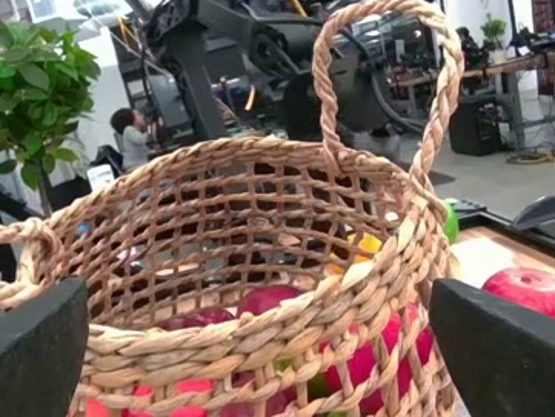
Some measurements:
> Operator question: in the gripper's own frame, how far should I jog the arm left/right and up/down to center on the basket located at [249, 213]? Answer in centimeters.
1.5 centimeters right and 11.2 centimeters down
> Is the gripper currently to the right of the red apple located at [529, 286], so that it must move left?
No
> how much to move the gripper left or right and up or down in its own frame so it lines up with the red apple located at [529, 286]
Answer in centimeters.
23.6 centimeters right and 14.0 centimeters down
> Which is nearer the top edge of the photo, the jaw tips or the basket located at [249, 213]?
The basket located at [249, 213]
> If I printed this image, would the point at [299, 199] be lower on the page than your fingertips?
No
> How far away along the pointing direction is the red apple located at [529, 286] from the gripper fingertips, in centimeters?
25.5 centimeters
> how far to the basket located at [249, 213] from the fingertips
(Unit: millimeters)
365 millimeters
